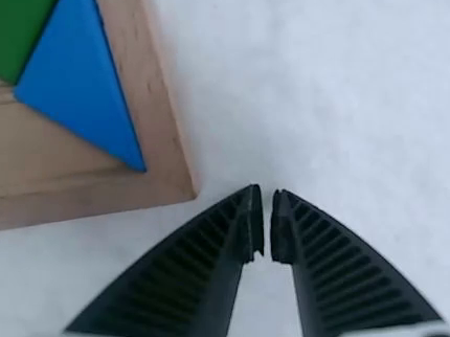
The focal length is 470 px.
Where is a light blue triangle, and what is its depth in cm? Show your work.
Location: (76, 75)
Endpoints: (16, 95), (113, 66)
Span in pixels = sqrt((113 - 16)**2 + (95 - 66)**2) = 101 px
Real span ~ 2.5 cm
Distance from the camera = focal length * real span / span in pixels = 470 * 2.5 / 101 = 11.6 cm
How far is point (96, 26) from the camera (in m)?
0.104
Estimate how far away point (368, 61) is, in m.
0.115
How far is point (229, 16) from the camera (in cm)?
11.1
